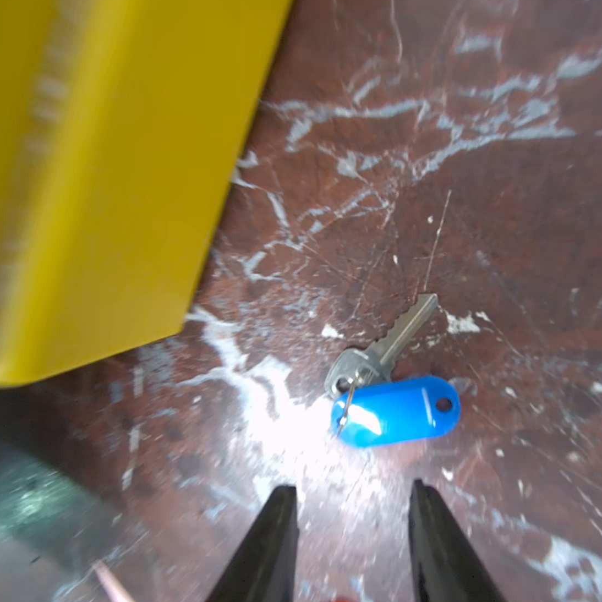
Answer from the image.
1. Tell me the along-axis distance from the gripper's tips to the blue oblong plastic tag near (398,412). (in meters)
0.040 meters
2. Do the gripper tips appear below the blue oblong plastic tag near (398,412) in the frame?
Yes
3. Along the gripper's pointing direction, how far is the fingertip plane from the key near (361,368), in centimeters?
5.4 centimeters
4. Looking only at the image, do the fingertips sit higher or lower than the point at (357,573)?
Higher
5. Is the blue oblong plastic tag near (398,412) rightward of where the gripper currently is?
Yes
